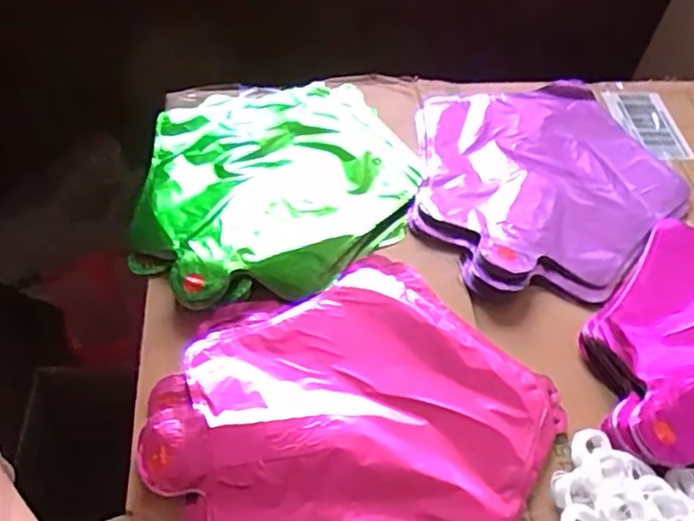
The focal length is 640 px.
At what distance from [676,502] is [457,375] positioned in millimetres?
148

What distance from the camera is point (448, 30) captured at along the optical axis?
1000 millimetres

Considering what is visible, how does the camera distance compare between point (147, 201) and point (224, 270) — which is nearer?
point (224, 270)

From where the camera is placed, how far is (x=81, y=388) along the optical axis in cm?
91.1

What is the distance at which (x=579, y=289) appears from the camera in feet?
1.71

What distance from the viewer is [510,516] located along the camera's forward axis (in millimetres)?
396

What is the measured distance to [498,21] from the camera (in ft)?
3.37

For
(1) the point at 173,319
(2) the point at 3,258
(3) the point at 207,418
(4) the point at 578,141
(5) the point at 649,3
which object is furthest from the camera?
(2) the point at 3,258

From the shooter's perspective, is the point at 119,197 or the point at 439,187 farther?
the point at 119,197

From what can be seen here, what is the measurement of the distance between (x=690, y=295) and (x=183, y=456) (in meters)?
0.40

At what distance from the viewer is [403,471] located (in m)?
0.41

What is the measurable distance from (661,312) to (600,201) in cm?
12.3

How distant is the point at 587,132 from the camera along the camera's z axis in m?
0.64

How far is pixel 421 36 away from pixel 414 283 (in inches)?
23.90

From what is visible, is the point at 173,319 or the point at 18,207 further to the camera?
the point at 18,207

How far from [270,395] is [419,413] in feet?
0.33

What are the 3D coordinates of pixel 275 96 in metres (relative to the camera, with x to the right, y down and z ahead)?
(-0.073, -0.167, 0.644)

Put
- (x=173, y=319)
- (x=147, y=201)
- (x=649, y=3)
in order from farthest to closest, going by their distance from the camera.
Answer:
(x=649, y=3) > (x=147, y=201) > (x=173, y=319)

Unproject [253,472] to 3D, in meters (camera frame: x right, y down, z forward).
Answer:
(-0.058, 0.132, 0.393)

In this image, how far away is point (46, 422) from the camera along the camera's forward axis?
89.9 centimetres

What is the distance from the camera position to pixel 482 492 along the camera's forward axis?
1.316 feet

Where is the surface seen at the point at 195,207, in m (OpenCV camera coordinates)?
(-0.127, -0.044, 0.528)
